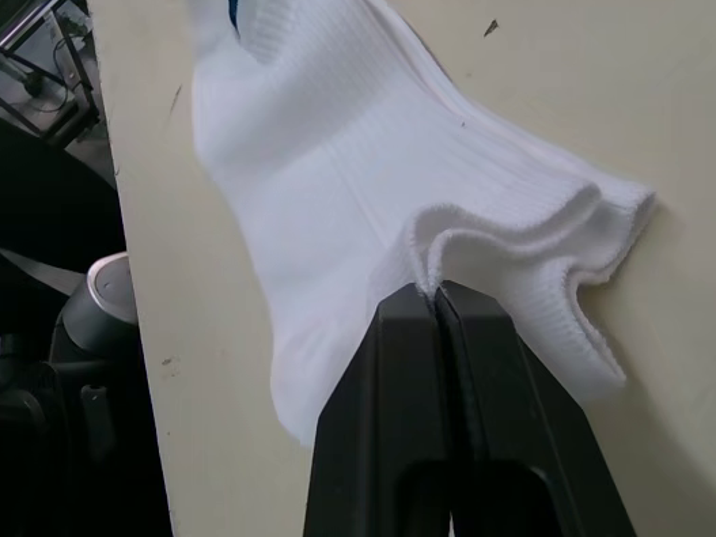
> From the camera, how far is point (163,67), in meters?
That's 0.273 m.
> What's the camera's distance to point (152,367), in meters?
I'd estimate 0.194 m.
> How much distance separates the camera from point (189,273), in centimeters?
Its depth is about 20.4 cm.
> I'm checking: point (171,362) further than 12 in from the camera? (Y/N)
N
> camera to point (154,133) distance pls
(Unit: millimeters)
Roughly 254 mm from the viewpoint.
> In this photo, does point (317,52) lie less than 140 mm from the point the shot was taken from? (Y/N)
N
